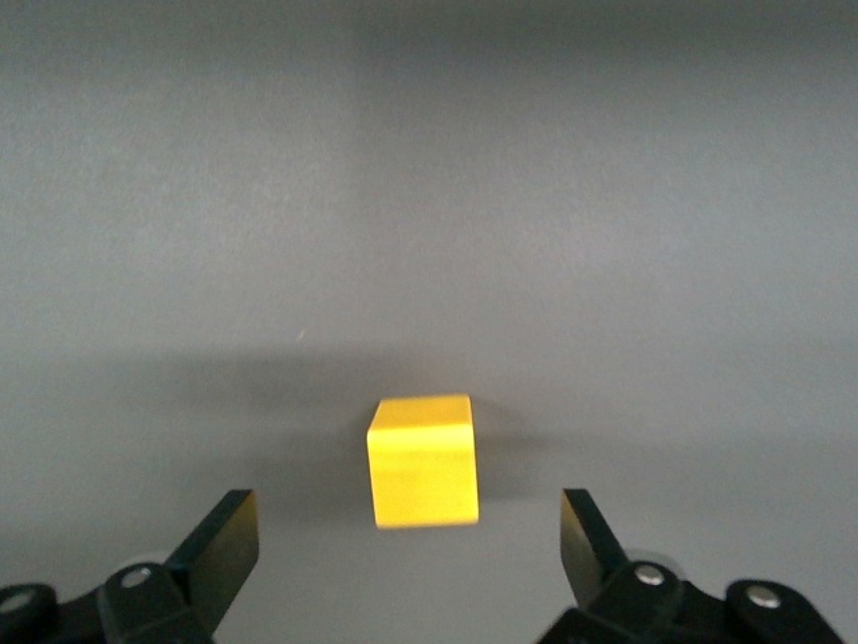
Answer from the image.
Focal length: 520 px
what is distance of the block to the camera
I need it in mm. No need to be exact. Leave out the unit.
Answer:
242
the block how wide
I need it in mm. No need to be exact. Leave out the unit.
Answer:
50
